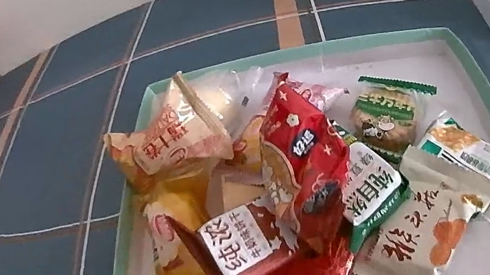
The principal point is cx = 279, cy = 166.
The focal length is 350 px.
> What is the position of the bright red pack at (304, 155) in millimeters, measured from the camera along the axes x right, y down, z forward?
(9, -15, 172)
